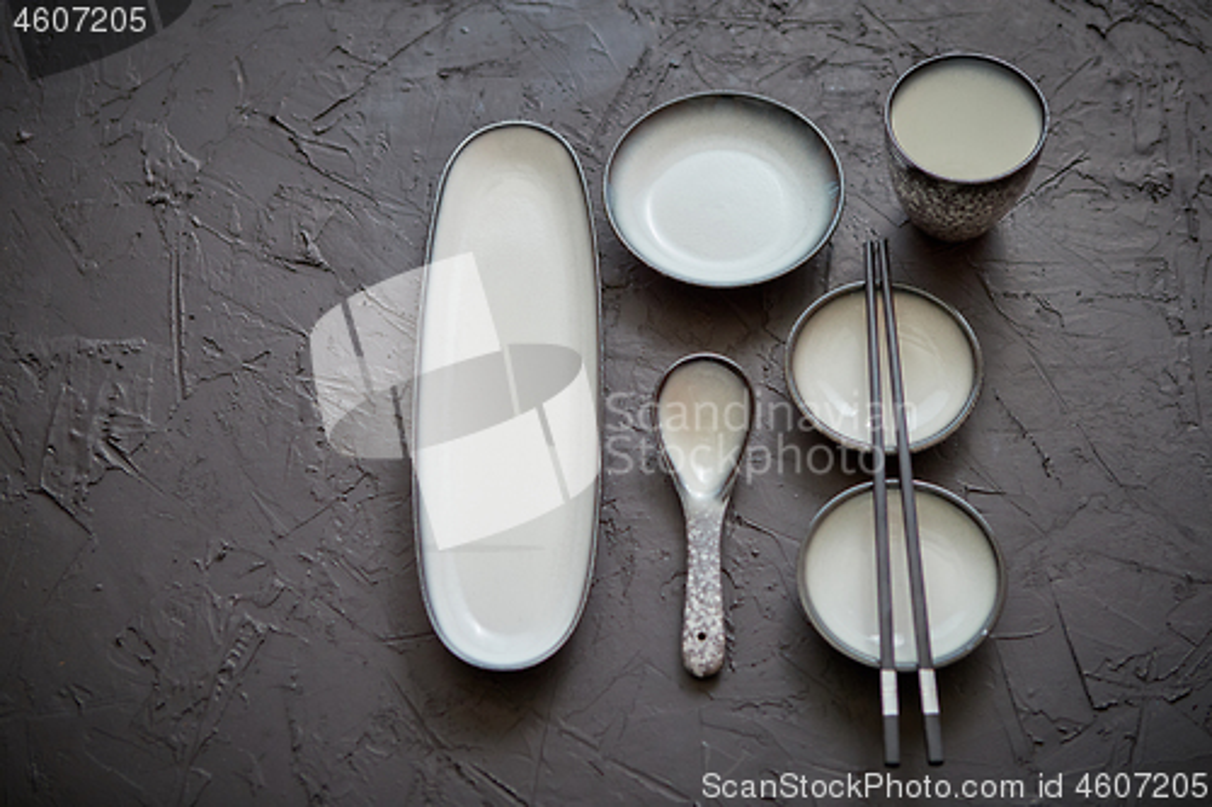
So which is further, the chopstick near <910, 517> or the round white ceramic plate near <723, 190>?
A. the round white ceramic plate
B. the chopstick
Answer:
A
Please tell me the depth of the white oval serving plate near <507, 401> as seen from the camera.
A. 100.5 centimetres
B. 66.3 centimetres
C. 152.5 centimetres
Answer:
B
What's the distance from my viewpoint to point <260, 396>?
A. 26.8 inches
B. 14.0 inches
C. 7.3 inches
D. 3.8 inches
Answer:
A
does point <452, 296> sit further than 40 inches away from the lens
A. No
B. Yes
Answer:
A
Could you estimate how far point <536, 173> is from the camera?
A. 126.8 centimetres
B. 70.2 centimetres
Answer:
B
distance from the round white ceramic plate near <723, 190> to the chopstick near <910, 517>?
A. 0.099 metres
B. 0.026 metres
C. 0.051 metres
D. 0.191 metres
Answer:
D
